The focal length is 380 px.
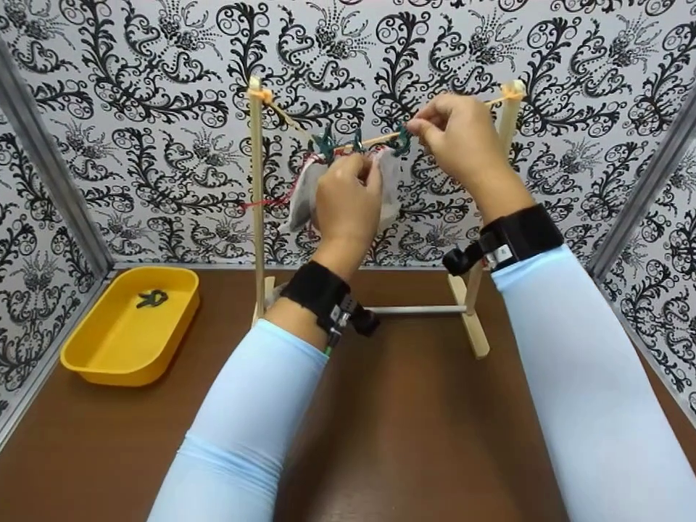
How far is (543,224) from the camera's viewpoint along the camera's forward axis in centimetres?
40.0

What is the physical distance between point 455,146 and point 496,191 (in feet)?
0.241

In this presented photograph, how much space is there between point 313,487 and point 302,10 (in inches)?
27.31

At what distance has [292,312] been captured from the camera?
42.0 cm

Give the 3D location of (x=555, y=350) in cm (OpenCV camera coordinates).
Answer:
(20.2, 8.6, 36.1)

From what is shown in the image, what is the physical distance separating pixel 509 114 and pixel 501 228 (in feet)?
0.722

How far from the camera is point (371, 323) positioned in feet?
1.559

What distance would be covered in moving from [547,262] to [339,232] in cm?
23.3

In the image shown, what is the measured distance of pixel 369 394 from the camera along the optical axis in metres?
0.652

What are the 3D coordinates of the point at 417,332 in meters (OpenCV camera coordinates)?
(0.138, 0.141, 0.750)

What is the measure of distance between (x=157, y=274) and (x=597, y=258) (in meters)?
1.027

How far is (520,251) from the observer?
0.390 metres

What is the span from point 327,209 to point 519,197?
0.227 meters

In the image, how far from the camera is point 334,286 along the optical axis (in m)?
0.432

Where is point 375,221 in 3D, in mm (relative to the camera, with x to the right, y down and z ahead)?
(36, -51, 490)

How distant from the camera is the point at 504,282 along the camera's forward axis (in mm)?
403

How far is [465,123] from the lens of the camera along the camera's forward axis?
1.433ft

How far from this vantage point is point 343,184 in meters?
0.453
